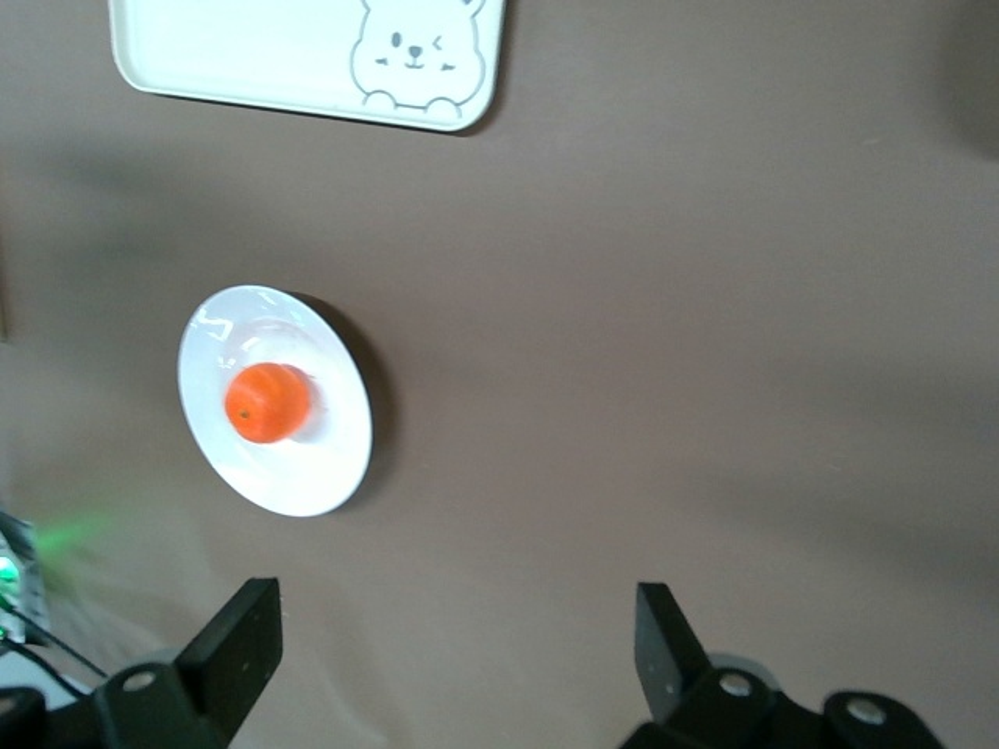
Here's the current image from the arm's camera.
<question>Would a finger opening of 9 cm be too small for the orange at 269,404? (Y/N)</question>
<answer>N</answer>
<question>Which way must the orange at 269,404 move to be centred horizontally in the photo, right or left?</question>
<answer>Right</answer>
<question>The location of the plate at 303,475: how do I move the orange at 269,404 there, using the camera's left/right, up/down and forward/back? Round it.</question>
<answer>1 cm right, then 7 cm down, then 6 cm forward</answer>
